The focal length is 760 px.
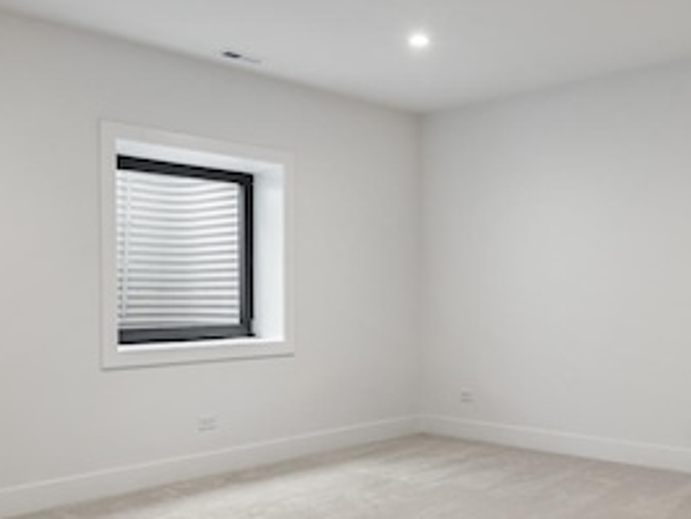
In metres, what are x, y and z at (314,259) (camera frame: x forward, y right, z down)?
(5.75, -0.21, 0.01)

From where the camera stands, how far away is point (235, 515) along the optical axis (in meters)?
4.07

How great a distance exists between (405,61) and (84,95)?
6.50 feet

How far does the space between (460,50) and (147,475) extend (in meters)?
3.29

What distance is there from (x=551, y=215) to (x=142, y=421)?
3211mm

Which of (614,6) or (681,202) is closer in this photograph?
(614,6)

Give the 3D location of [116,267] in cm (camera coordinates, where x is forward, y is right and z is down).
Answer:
(468, -135, 6)

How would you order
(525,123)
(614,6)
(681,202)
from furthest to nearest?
(525,123) → (681,202) → (614,6)

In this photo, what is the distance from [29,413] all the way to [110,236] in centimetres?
111

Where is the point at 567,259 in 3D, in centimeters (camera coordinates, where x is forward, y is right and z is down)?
(547, 166, 1)

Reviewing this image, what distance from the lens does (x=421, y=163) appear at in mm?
6534

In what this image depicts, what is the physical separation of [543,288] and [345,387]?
171 centimetres

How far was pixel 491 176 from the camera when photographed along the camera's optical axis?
5.99 meters

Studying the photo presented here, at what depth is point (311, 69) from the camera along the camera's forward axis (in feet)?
17.3

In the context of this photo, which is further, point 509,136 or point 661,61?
point 509,136

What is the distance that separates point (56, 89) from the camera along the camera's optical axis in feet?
14.8

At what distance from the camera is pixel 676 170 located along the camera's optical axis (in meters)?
4.89

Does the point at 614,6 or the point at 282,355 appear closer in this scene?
the point at 614,6

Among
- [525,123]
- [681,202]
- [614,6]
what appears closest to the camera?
[614,6]

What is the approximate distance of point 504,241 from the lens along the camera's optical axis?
5885 mm

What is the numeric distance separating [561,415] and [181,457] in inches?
107

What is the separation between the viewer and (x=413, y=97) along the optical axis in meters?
6.00

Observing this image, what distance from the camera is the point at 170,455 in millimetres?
4866
